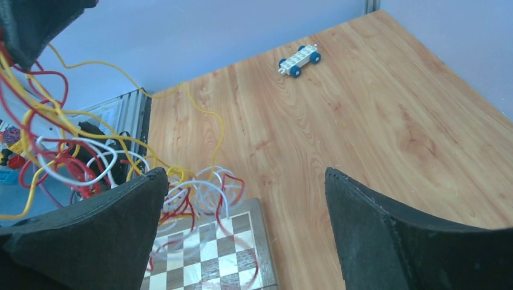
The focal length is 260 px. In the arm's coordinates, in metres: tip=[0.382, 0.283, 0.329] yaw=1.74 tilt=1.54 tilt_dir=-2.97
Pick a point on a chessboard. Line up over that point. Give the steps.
Chessboard: at (218, 267)
Where the gripper would land: (300, 280)
Gap right in the image ≈ -0.125 m
Gap up in the image ≈ 0.020 m
Image right, in the arm's axes = (cos(yaw), sin(yaw)) = (cos(1.74), sin(1.74)) = (-0.168, 0.986)
Image up, in the arm's axes = (-sin(yaw), cos(yaw)) = (-0.986, -0.168)
Move = gap right × image right + gap up × image up = -0.125 × (-0.168, 0.986) + 0.020 × (-0.986, -0.168) = (0.001, -0.127) m
New position = tip + move = (0.382, 0.283) + (0.001, -0.127) = (0.383, 0.156) m
Length of the move = √(0.001² + (-0.127)²) = 0.127 m
Lined up to begin with (within 0.02 m)? 0.127 ≥ 0.02, so no
